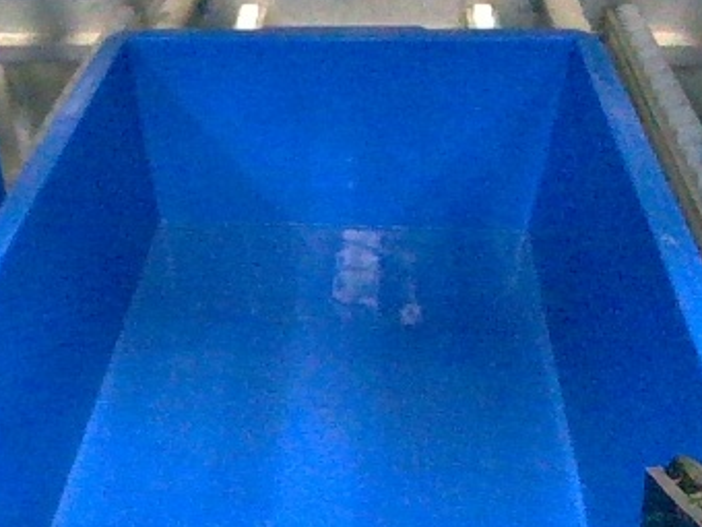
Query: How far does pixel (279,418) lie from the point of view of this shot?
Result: Pixel (279,418) sits about 21.5 inches away.
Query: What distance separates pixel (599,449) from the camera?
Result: About 19.1 inches from the camera.
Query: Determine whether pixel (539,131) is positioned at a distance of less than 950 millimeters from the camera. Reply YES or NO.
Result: YES
